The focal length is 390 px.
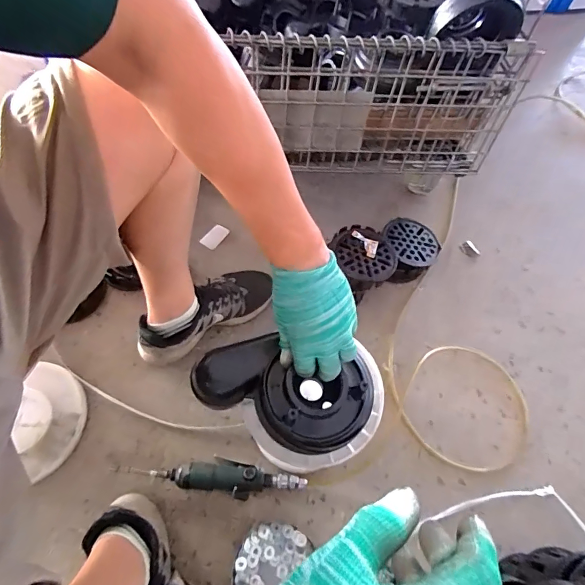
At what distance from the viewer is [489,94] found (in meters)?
0.68

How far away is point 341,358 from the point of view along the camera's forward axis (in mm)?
450

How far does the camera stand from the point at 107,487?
2.083ft

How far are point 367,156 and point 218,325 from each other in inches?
18.68

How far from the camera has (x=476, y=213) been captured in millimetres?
918

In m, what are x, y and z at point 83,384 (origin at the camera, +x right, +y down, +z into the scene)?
(-0.384, 0.168, 0.708)

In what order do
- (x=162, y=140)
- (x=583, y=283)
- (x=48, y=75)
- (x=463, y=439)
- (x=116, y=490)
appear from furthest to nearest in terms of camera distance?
(x=583, y=283)
(x=463, y=439)
(x=116, y=490)
(x=162, y=140)
(x=48, y=75)

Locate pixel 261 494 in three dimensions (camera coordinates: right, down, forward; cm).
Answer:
(-5.3, 34.5, 65.8)

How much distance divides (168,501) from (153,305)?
0.32 meters

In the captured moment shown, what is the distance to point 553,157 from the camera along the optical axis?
0.96m

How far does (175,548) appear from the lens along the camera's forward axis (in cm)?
60.0

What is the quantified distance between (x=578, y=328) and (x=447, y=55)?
591mm

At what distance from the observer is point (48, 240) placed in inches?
16.45

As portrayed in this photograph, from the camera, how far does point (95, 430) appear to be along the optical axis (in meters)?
0.67

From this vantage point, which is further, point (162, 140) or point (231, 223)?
point (231, 223)

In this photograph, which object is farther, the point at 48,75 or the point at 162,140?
the point at 162,140

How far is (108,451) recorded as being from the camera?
26.03 inches

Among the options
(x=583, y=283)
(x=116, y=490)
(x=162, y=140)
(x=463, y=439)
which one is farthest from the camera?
(x=583, y=283)

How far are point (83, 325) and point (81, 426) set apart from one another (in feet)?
0.66

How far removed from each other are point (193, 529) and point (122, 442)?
18.8 cm

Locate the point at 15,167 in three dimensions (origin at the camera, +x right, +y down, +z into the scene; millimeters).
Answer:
(-279, -126, 389)

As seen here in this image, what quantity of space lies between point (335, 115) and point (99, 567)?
76.2 centimetres
